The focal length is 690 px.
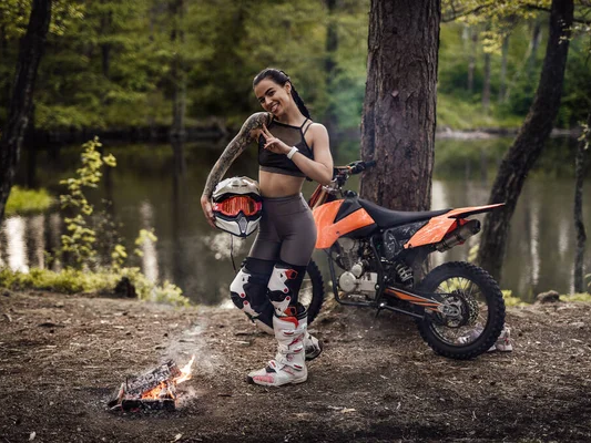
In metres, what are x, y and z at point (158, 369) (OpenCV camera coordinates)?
(-0.89, 0.96, 4.46)

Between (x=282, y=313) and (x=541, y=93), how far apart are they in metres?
6.35

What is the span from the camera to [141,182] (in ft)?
74.4

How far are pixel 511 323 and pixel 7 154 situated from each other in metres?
7.05

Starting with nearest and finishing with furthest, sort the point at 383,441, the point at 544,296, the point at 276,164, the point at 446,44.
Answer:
the point at 383,441, the point at 276,164, the point at 544,296, the point at 446,44

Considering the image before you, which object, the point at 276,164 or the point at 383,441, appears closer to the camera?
the point at 383,441

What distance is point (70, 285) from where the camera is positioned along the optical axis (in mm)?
8601

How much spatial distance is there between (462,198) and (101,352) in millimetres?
15200

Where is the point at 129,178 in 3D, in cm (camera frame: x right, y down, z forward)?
(-564, -145, 2339)

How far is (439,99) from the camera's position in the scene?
1884 inches

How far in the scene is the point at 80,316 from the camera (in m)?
6.58

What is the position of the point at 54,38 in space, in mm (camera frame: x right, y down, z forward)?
(-10565, -8060, 30327)

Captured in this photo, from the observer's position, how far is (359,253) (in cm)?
550

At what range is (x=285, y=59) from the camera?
37954 mm

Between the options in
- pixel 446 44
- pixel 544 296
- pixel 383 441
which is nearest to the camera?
pixel 383 441

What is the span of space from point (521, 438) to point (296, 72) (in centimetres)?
3544

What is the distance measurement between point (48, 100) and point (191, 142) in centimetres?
729

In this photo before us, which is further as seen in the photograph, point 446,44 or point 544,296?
point 446,44

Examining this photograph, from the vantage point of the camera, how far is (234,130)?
39.6 m

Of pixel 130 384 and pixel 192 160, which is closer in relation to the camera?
pixel 130 384

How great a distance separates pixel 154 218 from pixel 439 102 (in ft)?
110

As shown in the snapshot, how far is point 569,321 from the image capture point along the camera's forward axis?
6061 mm

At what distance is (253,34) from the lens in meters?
39.2
